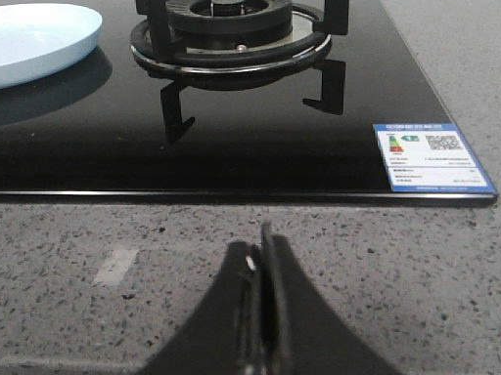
Which vertical edge of the frame is the closest one to the plate @ [4, 46], left or right?
Left.
Were the plate @ [4, 46] exchanged with an item placed at the very middle of the picture, in which direction, left or right, would the item be carried?
Left.
